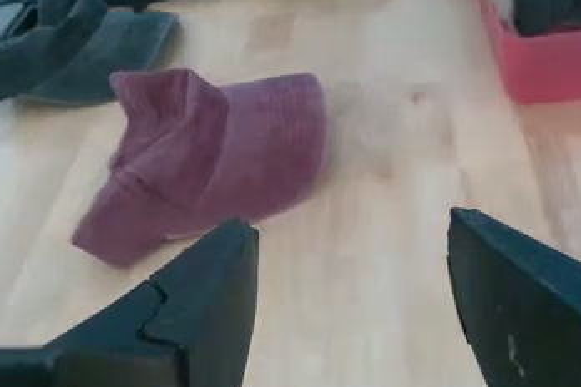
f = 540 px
1. Determine whether the central maroon hat must be displaced right or left in the image frame to align with the gripper.
right
2. Would a 60cm advance of the gripper push its fingertips past the spot where they're even with the central maroon hat?
yes
